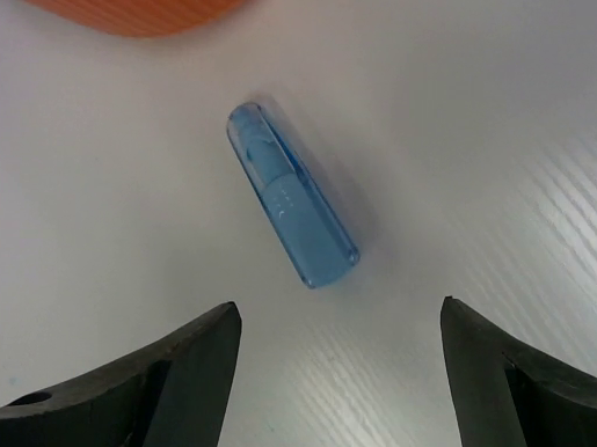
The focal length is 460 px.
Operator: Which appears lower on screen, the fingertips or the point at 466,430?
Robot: the point at 466,430
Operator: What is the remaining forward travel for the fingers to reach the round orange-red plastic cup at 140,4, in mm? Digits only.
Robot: 83
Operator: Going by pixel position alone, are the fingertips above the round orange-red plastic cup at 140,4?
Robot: no
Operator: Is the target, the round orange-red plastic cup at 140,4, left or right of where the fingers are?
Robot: left
